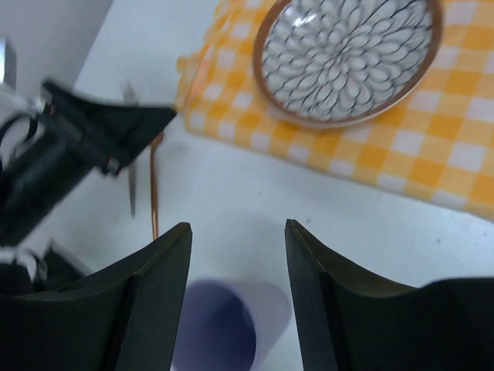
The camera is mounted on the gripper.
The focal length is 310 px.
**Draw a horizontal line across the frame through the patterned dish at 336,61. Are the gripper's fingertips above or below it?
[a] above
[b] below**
[b]

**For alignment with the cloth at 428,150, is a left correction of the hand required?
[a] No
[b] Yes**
[a]

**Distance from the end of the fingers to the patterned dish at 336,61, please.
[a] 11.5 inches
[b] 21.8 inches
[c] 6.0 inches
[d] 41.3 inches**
[a]

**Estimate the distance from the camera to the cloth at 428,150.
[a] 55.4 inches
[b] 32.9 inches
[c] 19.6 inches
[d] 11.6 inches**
[d]

